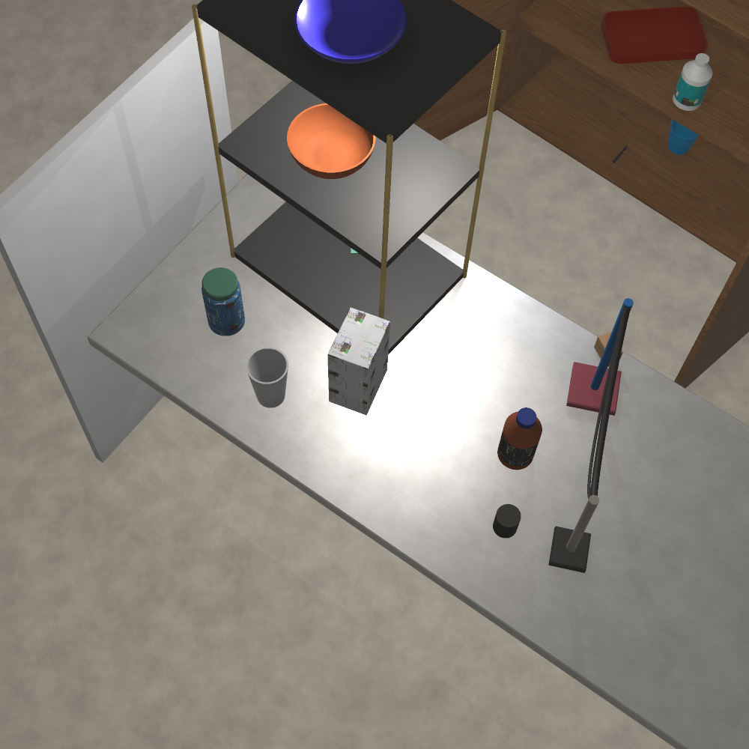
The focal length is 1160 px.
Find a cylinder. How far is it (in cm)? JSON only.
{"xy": [506, 520], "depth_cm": 178.7}
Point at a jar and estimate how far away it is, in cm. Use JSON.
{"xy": [223, 301], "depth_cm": 189.0}
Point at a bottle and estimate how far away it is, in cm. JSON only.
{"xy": [520, 439], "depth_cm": 179.2}
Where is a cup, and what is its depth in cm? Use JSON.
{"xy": [268, 371], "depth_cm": 191.0}
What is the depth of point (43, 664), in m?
2.384
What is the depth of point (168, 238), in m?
2.294
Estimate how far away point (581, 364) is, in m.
1.957
